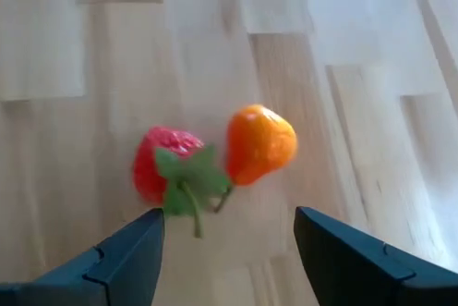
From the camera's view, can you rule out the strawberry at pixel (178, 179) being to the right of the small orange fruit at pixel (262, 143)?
yes
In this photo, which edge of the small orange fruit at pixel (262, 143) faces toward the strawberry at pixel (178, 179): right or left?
left
